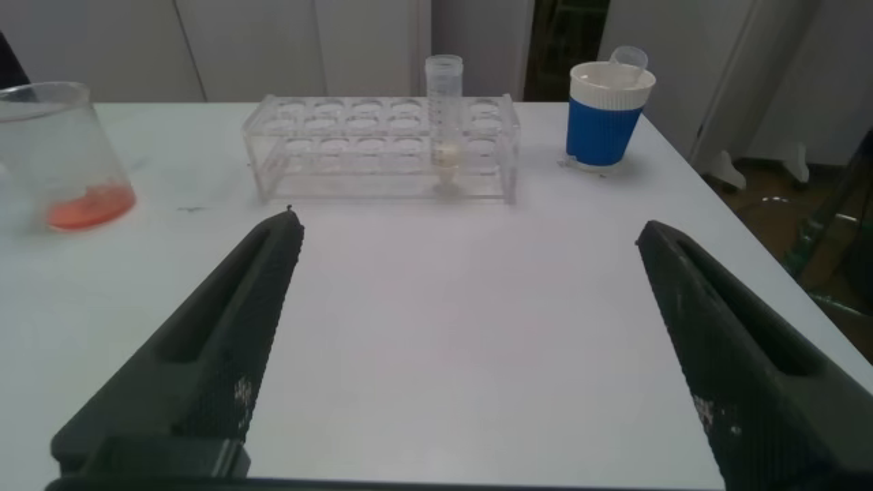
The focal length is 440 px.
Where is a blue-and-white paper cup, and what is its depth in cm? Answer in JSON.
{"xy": [610, 86], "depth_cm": 43.3}
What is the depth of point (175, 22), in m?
1.264
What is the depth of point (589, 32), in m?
2.542
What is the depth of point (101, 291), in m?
0.325
